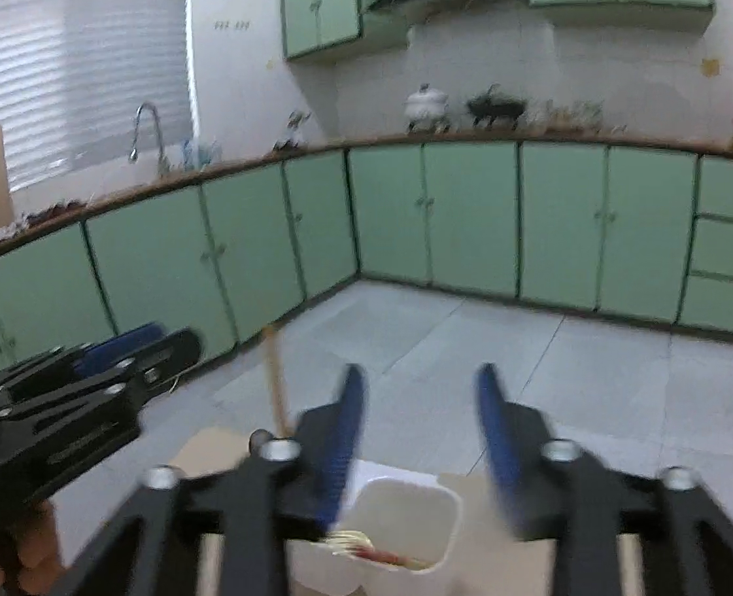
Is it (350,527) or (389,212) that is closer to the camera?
(350,527)

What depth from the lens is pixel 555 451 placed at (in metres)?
0.079

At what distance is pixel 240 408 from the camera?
4.446ft

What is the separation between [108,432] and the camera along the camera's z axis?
0.108 metres

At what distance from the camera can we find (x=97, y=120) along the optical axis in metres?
1.433

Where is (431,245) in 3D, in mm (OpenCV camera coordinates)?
(312, -257, 1920)

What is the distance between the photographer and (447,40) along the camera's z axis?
1906mm

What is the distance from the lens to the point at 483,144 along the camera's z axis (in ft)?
5.035

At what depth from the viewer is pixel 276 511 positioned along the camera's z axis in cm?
7.1

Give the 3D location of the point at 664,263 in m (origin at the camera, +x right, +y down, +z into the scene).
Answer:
(1.133, -0.123, 1.226)

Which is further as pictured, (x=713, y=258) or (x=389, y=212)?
(x=389, y=212)

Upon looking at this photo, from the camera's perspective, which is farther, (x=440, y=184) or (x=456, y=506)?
(x=440, y=184)

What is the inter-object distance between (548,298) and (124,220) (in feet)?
5.674

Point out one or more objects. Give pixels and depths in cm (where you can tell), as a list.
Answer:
- red chopstick (384, 555)
- holder (420, 583): 20.3 cm
- wooden chopstick (274, 381)

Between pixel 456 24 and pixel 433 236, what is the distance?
124.2 cm

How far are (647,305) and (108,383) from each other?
5.634 feet

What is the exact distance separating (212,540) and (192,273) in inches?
50.36

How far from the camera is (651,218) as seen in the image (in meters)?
1.202
